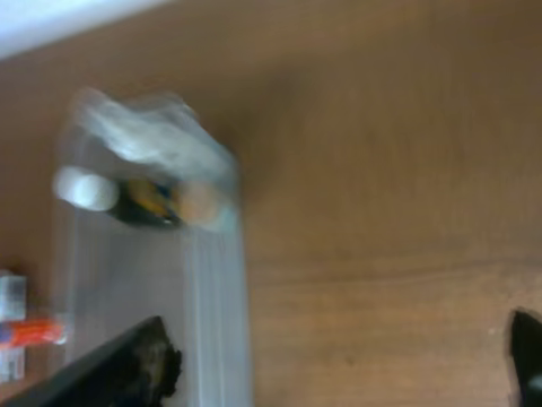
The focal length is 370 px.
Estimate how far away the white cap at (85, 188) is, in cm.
30.8
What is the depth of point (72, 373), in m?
0.065
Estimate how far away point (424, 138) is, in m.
0.359
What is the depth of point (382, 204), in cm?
35.7
